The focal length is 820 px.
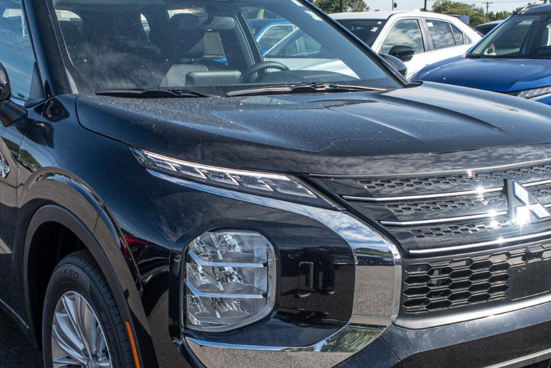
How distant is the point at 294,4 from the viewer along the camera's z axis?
4480 millimetres

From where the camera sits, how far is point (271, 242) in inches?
92.4

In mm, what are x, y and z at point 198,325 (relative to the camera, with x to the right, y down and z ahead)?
(-224, 407, 2363)

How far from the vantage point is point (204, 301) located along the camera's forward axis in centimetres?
236

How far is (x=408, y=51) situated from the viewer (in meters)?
5.94

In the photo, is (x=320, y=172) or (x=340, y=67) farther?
(x=340, y=67)

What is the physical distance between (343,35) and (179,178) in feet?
7.12

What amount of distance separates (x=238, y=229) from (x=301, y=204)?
0.64ft

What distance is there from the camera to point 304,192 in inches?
95.0

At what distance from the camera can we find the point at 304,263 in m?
2.34

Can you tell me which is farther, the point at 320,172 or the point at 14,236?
the point at 14,236

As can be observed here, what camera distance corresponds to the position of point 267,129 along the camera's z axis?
8.87 feet

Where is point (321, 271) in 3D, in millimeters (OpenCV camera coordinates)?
(131, 249, 2339)

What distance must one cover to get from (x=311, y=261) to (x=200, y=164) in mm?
454

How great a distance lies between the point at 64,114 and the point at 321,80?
1253 millimetres

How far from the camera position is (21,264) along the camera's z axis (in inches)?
131

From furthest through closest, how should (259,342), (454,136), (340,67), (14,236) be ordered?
(340,67) > (14,236) > (454,136) > (259,342)

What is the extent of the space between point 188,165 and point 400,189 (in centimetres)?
64

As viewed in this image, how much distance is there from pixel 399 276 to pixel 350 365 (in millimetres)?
291

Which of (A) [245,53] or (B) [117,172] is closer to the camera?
(B) [117,172]

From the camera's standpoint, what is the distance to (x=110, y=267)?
2.59 m

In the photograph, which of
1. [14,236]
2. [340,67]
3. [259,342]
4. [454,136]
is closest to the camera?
[259,342]

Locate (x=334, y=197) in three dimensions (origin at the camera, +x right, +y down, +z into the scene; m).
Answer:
(0.17, 0.04, 2.41)
